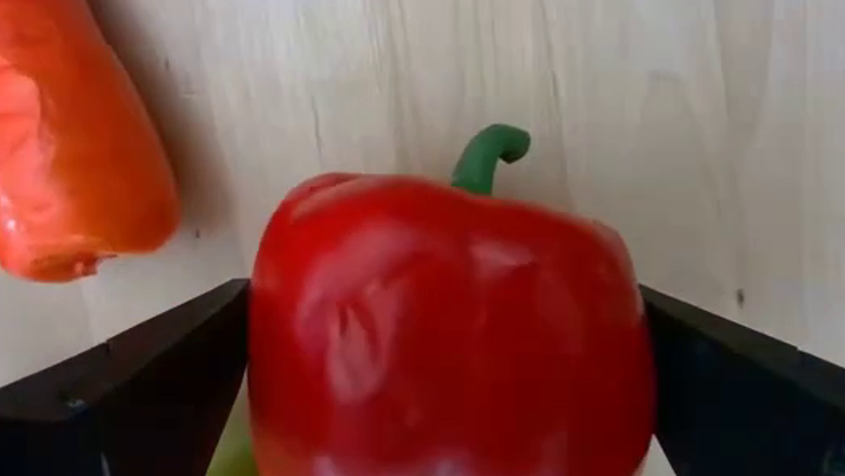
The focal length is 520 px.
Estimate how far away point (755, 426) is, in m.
0.070
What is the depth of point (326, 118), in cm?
14.0
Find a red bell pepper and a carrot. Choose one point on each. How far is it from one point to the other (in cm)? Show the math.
Red bell pepper: pixel (450, 338), depth ≈ 7.2 cm
Carrot: pixel (42, 102), depth ≈ 10.9 cm
Difference across the image ≈ 9.2 cm
Depth difference = 10.9 − 7.2 = 3.7 cm
Distance = √(difference across the image² + depth difference²) = √(9.2² + 3.7²) = 9.9 cm
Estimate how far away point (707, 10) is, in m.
0.139
